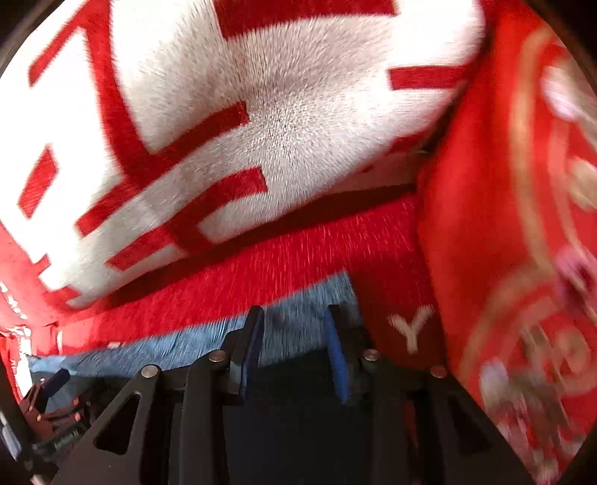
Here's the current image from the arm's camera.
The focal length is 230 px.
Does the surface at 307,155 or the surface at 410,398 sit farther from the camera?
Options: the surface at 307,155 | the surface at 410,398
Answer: the surface at 307,155
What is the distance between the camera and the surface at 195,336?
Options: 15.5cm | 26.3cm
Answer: 15.5cm
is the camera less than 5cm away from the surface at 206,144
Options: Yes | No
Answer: No
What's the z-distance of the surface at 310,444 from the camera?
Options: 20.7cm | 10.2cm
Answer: 10.2cm
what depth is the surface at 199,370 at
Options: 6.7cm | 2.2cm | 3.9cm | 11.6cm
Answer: 6.7cm
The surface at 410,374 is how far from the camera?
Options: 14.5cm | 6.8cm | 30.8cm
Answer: 6.8cm
